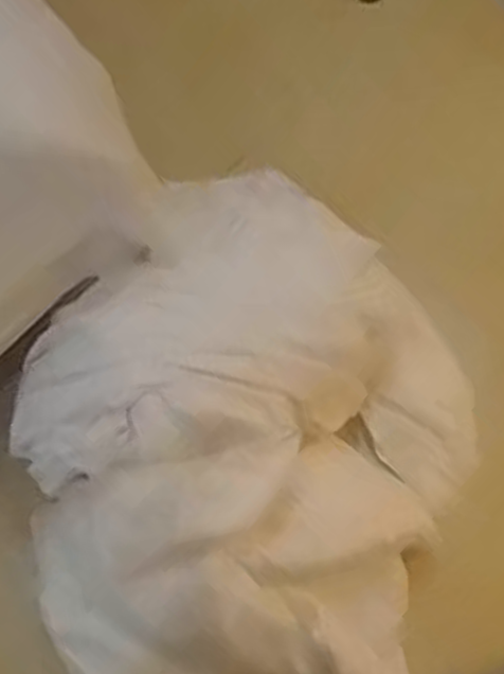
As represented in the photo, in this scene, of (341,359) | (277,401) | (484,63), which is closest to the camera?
(277,401)

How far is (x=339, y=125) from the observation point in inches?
65.00

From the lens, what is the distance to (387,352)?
124.6 centimetres

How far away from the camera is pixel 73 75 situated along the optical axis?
1.098 metres

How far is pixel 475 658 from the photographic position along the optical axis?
46.09 inches

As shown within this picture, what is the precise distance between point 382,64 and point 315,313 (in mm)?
677

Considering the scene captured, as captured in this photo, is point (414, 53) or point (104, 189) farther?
point (414, 53)

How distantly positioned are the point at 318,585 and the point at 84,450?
1.221 ft

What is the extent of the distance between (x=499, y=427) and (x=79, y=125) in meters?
0.754

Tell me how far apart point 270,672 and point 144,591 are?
0.205 meters

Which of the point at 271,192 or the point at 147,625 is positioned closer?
the point at 147,625

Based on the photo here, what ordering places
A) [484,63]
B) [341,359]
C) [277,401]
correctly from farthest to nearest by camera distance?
[484,63] → [341,359] → [277,401]

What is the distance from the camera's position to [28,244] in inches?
46.44

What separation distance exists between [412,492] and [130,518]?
1.427 feet

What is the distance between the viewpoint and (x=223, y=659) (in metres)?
1.177

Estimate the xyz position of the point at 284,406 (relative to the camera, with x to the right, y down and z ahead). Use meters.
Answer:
(0.044, 0.094, 1.123)

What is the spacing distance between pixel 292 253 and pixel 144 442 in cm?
32.2

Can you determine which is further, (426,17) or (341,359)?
(426,17)

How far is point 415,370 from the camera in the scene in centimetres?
127.5

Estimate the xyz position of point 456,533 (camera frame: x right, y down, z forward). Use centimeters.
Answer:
(31.8, 30.5, 126.1)

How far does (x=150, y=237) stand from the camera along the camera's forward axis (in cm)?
126.3

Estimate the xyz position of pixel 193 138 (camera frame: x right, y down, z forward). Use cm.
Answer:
(-10.3, -36.2, 170.7)

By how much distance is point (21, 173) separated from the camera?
1.114 metres
